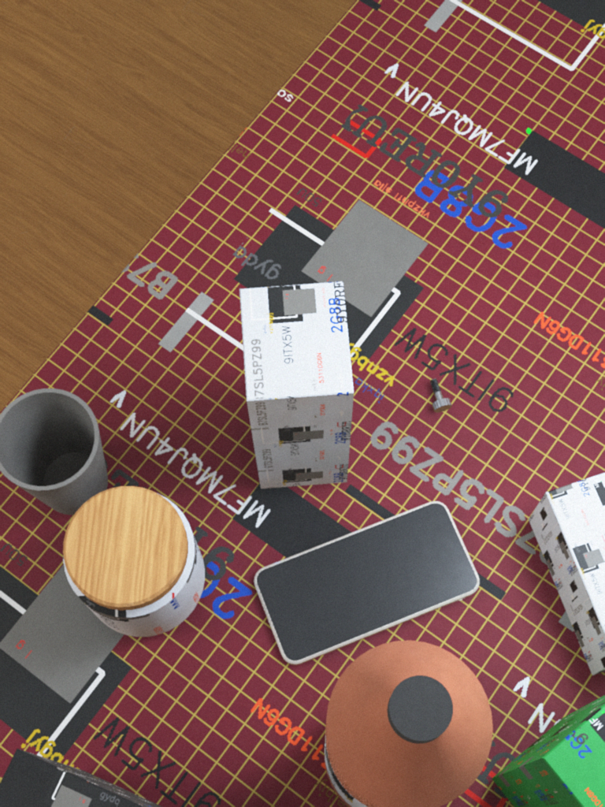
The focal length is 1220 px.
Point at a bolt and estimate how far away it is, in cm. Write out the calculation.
Pixel: (440, 401)
Endpoints: (433, 379), (443, 411)
Apparent size = sqrt((443 - 433)**2 + (411 - 379)**2) = 34 px
Real size ~ 2.7 cm
Depth = focal length * real size / apparent size = 1220 * 2.7 / 34 = 96.9 cm
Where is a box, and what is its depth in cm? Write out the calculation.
Pixel: (298, 382)
Endpoints: (245, 389), (352, 381)
Apparent size = sqrt((352 - 245)**2 + (389 - 381)**2) = 107 px
Real size ~ 6.6 cm
Depth = focal length * real size / apparent size = 1220 * 6.6 / 107 = 75.3 cm
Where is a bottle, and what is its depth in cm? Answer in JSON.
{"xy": [406, 727], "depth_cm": 56.9}
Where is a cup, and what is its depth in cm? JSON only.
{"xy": [53, 448], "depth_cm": 92.4}
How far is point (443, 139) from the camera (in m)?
1.03
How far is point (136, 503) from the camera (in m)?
0.82
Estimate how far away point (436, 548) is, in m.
0.91
